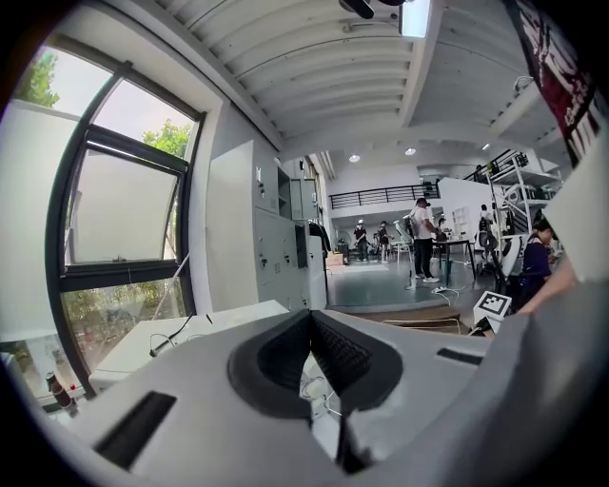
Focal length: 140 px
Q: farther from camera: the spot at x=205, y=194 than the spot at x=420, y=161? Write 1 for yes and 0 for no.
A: 0
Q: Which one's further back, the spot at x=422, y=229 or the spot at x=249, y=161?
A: spot at x=422, y=229
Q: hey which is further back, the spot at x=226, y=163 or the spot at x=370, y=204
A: spot at x=370, y=204
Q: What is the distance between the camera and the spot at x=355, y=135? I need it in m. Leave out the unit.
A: 1.68
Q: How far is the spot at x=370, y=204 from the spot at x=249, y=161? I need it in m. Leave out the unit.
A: 4.56
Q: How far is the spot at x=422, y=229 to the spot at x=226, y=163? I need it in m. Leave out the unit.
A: 2.96
